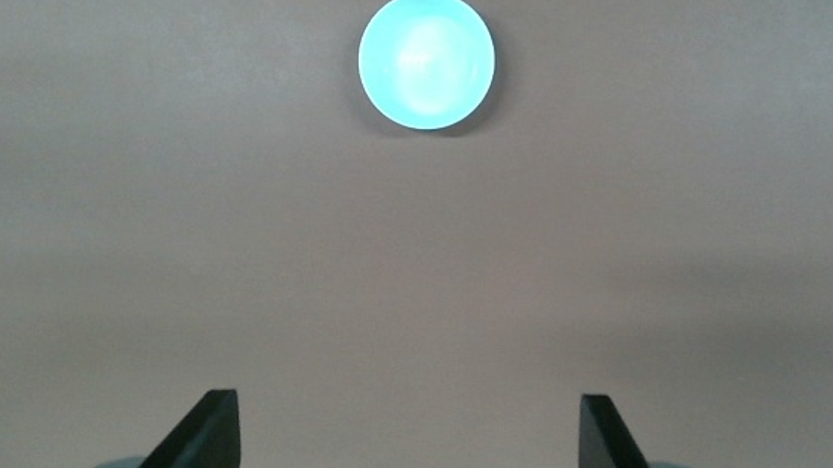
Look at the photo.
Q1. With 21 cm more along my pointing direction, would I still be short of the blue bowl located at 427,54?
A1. yes

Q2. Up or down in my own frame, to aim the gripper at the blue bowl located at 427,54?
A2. up

